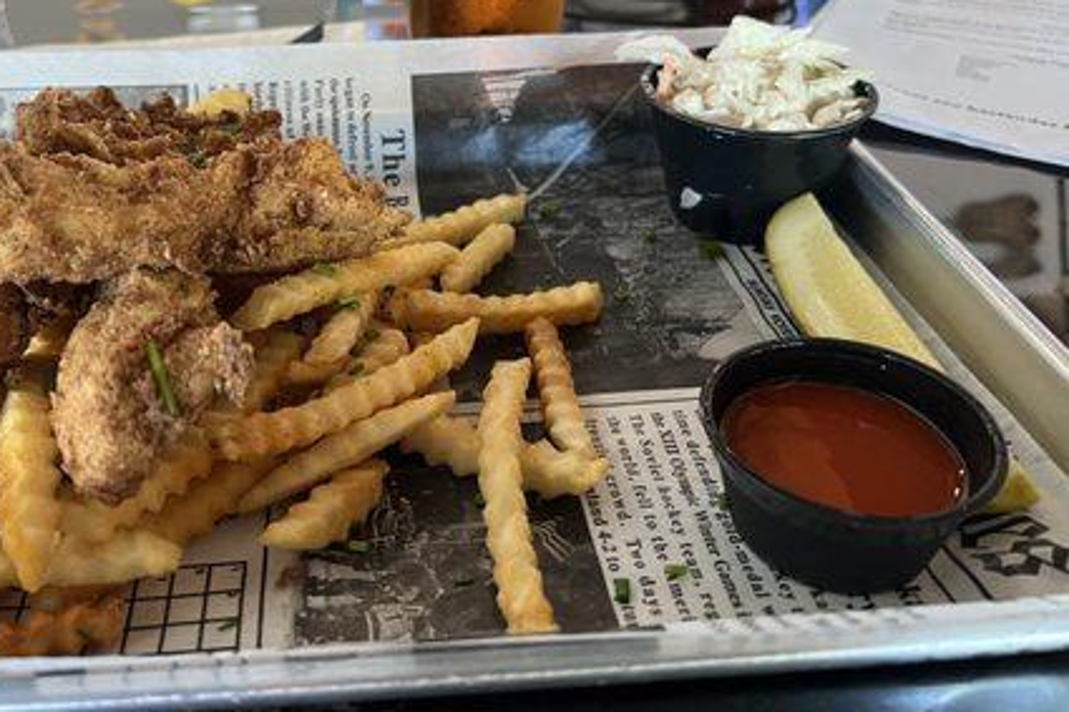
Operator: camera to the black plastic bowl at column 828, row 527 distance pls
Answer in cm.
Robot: Estimated at 38.8 centimeters.
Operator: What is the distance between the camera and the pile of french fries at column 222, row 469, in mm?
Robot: It's 426 millimeters away.
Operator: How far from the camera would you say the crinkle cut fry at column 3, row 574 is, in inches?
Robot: 15.5 inches from the camera.
